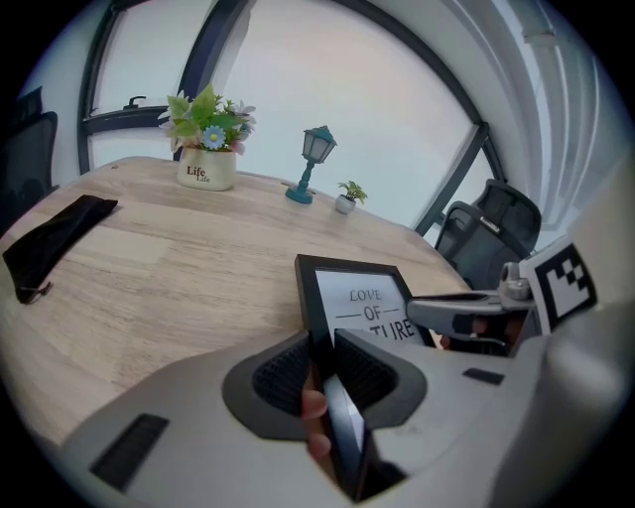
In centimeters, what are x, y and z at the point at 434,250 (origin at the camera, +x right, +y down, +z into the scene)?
(54.0, -2.2, 60.8)

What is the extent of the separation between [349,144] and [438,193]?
2.636ft

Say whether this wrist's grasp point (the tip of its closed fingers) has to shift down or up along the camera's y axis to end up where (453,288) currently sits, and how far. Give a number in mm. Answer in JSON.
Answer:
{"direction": "down", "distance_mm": 50}

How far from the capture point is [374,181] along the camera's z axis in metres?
0.84

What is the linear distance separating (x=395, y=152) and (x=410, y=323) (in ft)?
3.20

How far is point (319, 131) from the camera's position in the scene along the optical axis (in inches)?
10.52

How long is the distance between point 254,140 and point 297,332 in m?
0.85

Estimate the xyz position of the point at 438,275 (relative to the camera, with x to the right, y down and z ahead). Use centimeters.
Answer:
(35.6, 6.2, 38.1)

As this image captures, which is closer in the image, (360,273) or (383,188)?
(360,273)

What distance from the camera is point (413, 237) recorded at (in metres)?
0.60

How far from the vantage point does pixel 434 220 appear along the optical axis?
100.1cm

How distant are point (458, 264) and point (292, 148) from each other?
0.99 metres

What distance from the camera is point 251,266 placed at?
156mm

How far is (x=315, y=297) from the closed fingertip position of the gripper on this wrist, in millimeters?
25

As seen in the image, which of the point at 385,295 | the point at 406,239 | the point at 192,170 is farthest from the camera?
the point at 406,239

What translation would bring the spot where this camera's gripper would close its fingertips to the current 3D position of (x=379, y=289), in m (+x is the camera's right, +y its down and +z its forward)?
(0.056, -0.016, 0.043)

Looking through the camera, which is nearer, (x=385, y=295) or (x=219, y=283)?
(x=219, y=283)

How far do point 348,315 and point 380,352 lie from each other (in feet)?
0.19

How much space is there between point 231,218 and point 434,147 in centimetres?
123.1

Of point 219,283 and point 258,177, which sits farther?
point 258,177

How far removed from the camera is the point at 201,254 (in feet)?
0.45

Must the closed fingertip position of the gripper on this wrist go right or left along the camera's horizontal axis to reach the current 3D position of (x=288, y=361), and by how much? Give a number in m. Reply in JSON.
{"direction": "left", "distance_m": 0.027}

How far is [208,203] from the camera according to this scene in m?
0.21

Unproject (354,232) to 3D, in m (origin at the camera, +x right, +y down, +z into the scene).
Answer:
(0.081, -0.054, 0.346)

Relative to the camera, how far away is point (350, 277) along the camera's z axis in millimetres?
147

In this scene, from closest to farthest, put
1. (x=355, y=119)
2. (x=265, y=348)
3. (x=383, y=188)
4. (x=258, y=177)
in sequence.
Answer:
1. (x=265, y=348)
2. (x=258, y=177)
3. (x=355, y=119)
4. (x=383, y=188)

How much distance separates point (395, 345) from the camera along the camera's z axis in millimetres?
74
